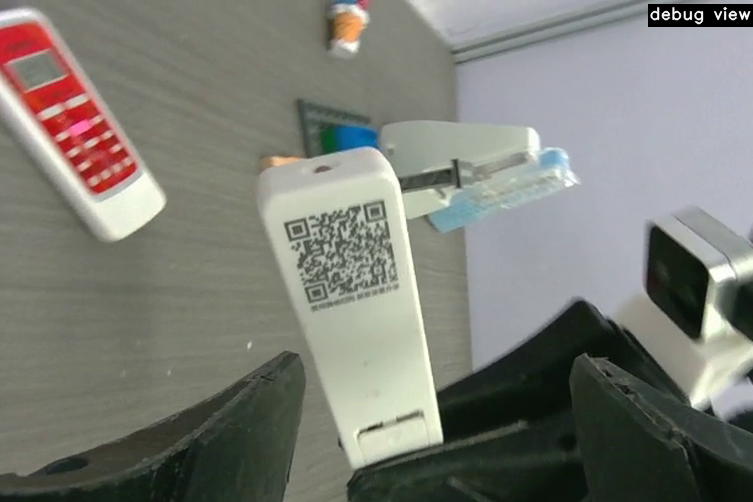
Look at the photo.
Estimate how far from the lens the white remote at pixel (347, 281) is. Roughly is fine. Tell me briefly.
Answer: About 14 cm from the camera.
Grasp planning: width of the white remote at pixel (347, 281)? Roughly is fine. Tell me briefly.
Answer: 3 cm, roughly.
